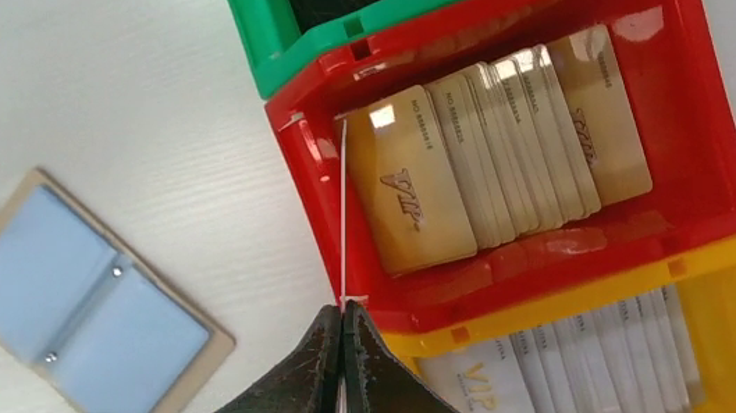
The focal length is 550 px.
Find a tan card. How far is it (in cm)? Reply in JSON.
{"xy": [585, 59], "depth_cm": 26.2}
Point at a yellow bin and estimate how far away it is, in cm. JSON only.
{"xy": [726, 281], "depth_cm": 22.4}
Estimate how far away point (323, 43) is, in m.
0.21
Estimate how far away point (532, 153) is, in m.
0.27
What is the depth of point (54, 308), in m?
0.33
